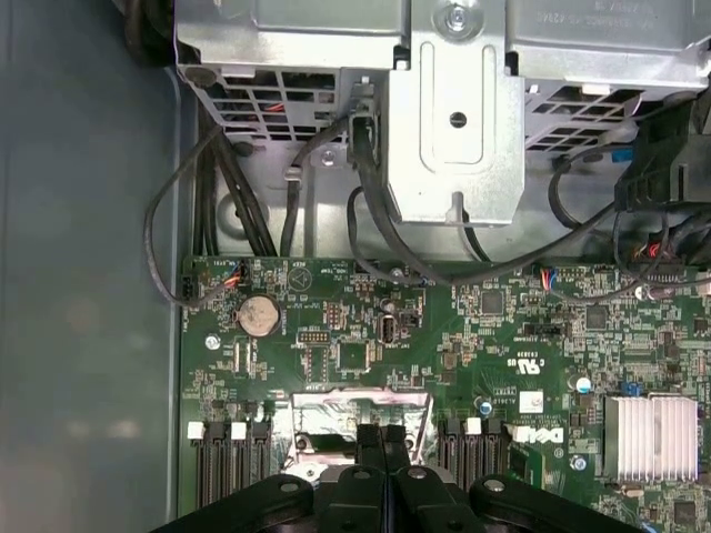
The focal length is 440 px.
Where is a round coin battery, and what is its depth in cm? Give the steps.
Location: (258, 314)
Edges: (243, 330), (275, 298)
Size in pixels = √((275 − 243)² + (330 − 298)²) = 45 px
Physical size ≈ 2.2 cm
Depth = focal length × physical size / size in pixels = 440 × 2.2 / 45 = 21.5 cm
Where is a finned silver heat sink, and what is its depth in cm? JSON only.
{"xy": [652, 436], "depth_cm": 22.9}
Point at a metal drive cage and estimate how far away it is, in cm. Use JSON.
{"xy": [456, 123], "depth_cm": 15.4}
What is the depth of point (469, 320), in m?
0.234
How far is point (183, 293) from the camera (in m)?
0.219
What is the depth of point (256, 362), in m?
0.227
